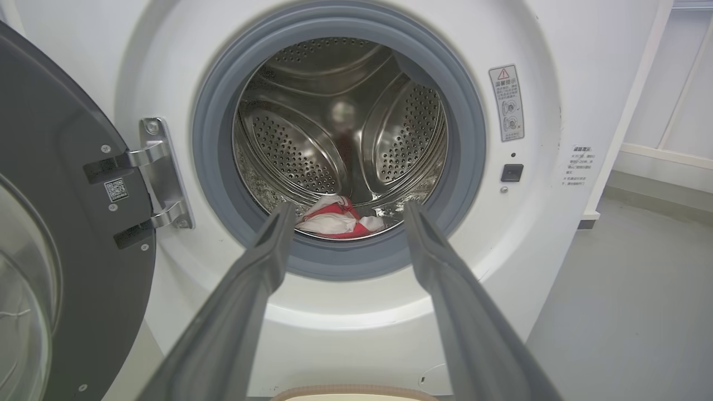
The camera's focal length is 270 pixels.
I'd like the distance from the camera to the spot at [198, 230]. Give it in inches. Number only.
14.3

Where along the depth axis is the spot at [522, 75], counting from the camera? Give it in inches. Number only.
10.9

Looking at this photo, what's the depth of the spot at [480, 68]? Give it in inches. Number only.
10.8

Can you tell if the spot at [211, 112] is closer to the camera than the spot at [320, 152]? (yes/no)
yes

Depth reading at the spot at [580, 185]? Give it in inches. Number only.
12.3

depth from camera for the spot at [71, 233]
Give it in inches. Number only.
9.3

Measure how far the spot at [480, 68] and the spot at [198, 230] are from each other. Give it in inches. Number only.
15.4

